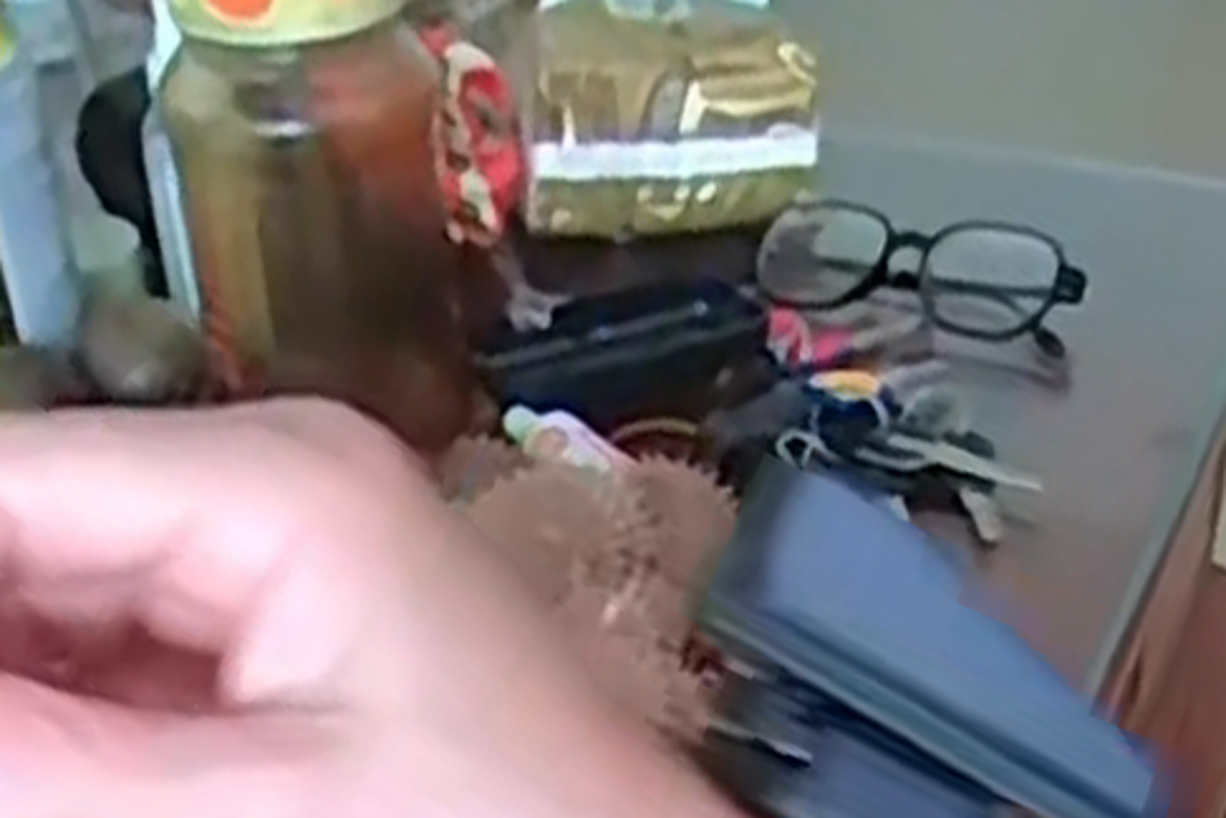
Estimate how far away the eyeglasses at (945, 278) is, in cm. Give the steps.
Edges: (762, 238), (1082, 299)
Actual size ≈ 13.0 cm
Apparent size = √((1082 - 762)² + (299 - 238)²) = 326 px
Focal length ≈ 1980 px
Distance from the camera = focal length · actual size / apparent size = 1980 · 13.0 / 326 = 79.0 cm
